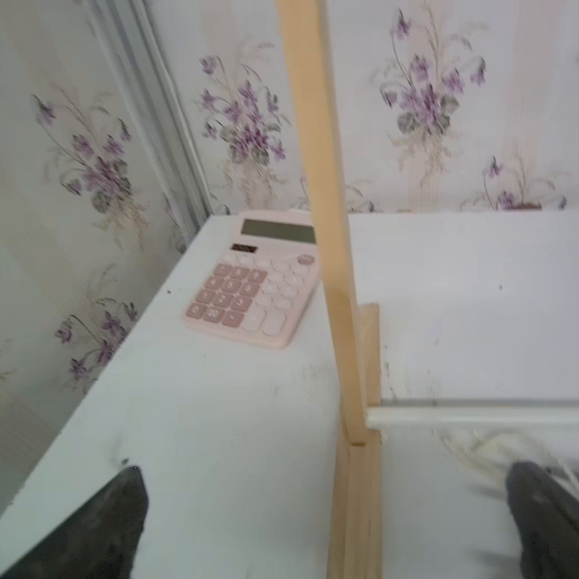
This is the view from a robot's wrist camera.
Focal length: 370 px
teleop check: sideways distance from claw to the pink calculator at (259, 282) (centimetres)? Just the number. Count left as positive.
7.0
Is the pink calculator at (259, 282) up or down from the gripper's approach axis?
down
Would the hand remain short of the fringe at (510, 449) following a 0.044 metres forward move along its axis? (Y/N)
Y.
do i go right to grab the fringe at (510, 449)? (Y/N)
Y.
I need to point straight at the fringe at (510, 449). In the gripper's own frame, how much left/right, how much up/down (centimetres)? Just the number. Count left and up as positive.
-11.8, -11.9
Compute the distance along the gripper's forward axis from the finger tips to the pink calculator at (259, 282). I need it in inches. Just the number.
10.2
